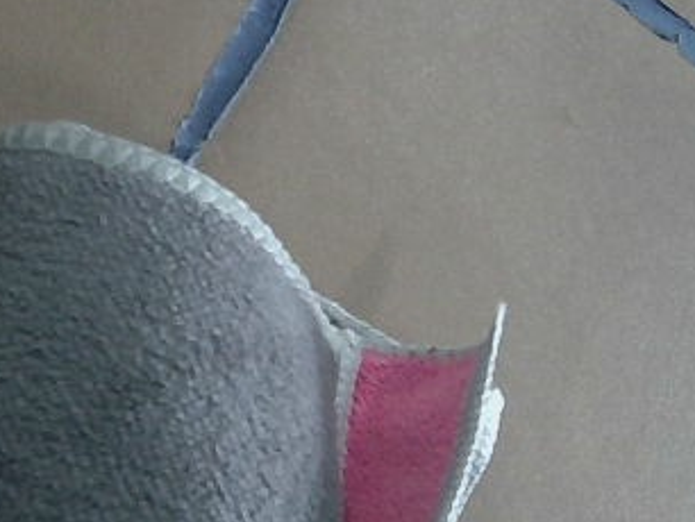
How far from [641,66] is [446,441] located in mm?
145

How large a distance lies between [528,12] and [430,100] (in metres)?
0.039

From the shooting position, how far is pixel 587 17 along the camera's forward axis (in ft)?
0.941

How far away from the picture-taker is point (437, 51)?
26.5 cm

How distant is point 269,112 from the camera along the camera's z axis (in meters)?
0.243

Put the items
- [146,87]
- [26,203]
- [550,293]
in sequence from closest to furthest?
[26,203], [146,87], [550,293]

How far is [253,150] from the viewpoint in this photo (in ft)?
0.788

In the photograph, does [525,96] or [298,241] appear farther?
[525,96]

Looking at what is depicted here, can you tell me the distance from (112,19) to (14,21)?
2.1 cm

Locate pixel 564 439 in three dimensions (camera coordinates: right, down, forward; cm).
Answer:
(5.4, 4.5, 26.7)

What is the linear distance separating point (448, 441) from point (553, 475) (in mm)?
82

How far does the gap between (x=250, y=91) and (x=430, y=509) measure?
4.19 inches

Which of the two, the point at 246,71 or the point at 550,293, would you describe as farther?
the point at 550,293

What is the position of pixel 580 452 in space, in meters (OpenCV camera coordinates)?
(0.058, 0.049, 0.269)

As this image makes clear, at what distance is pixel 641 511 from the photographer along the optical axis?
275mm

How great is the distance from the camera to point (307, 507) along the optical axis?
7.04 inches

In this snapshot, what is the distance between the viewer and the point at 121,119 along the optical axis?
0.227 m

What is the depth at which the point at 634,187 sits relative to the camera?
0.941 ft

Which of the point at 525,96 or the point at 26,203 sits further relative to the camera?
the point at 525,96

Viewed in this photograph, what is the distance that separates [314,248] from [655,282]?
99 mm

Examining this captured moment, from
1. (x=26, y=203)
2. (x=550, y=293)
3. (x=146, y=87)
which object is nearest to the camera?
(x=26, y=203)

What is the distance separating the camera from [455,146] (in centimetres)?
26.4

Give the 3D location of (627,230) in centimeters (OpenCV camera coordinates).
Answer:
(7.3, -0.8, 28.4)
